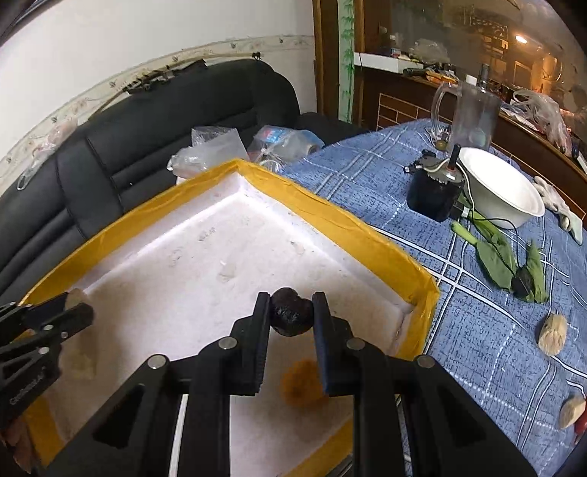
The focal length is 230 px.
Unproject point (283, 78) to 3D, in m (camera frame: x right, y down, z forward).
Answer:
(-0.043, -0.750, 0.912)

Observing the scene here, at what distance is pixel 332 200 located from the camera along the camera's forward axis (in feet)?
0.81

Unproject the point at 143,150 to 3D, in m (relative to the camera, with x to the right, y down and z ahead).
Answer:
(-0.524, -0.310, 0.656)

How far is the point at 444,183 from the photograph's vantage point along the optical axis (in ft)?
0.63

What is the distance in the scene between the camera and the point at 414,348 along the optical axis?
10.7 cm

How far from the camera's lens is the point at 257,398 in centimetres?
12.0

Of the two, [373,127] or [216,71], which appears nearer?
[216,71]

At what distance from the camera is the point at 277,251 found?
0.655 feet

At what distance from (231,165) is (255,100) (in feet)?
2.71

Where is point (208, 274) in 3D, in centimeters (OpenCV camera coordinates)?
(-7.0, 2.9, 18.3)

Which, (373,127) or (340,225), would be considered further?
(373,127)

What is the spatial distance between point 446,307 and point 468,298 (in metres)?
0.03

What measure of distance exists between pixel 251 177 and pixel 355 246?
0.409 ft

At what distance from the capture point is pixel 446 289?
0.548 ft

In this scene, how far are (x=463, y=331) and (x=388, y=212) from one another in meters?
0.14

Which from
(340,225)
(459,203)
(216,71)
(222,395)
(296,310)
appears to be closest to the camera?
(222,395)

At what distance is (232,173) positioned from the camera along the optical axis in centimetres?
23.0

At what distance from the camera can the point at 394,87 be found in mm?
723

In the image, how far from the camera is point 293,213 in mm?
211

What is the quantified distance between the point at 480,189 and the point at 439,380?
0.813 feet

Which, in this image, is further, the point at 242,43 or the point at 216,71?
the point at 242,43

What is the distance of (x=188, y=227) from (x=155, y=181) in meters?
0.63

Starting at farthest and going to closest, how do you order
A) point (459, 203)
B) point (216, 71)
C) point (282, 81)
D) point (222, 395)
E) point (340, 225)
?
point (282, 81) > point (216, 71) > point (459, 203) > point (340, 225) > point (222, 395)
